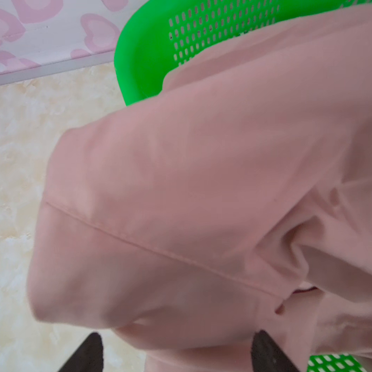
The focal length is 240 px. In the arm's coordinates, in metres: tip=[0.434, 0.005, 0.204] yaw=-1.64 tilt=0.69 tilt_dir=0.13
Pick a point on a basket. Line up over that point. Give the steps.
Basket: pixel (143, 54)
Where the gripper would land: (199, 291)
Error right in the picture ≈ -0.047 m
Error up in the picture ≈ 0.231 m
Picture right, in the arm's axes = (cos(yaw), sin(yaw)) = (cos(-1.64), sin(-1.64)) = (-0.069, -0.998)
Picture up, in the arm's axes = (-sin(yaw), cos(yaw)) = (0.998, -0.069)
Move = error right · picture right + error up · picture up = -0.047 · (-0.069, -0.998) + 0.231 · (0.998, -0.069) = (0.234, 0.031) m
New position = tip + move = (0.434, 0.005) + (0.234, 0.031) = (0.668, 0.036) m
Length of the move = √(0.234² + 0.031²) = 0.236 m
Lined up before the move (within 0.02 m)? 0.236 ≥ 0.02, so no
